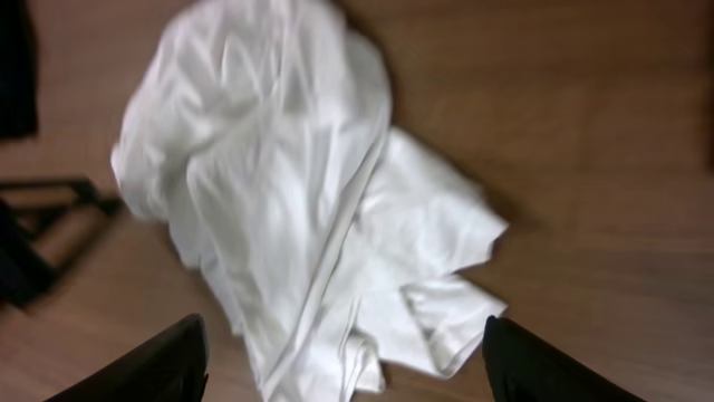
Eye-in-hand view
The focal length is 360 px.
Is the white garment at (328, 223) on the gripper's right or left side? left
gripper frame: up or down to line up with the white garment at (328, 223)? down
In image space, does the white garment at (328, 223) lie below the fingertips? no
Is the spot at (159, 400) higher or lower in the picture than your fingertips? lower
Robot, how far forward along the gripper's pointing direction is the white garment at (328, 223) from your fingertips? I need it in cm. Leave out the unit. 15.3
